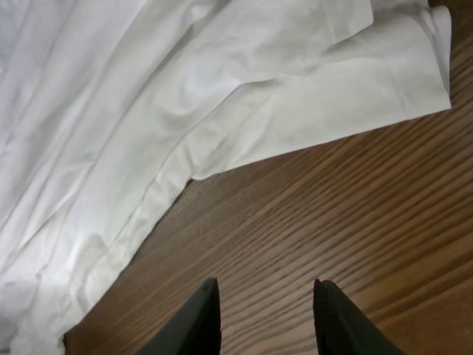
**Question:** As viewed from the wrist camera, by how much is the white fabric at x=144, y=93 above or below the gripper's line?
[A] 3.1 cm up
[B] 3.1 cm down
**Answer:** A

**Question:** How far in the gripper's pointing direction does the white fabric at x=144, y=93 lie beyond the fingertips?
[A] 24.5 cm
[B] 15.5 cm
**Answer:** B

**Question:** To get my fingers lined up with the white fabric at x=144, y=93, which way and how far do I move sideways?
[A] 9.2 cm right
[B] 9.2 cm left
**Answer:** B

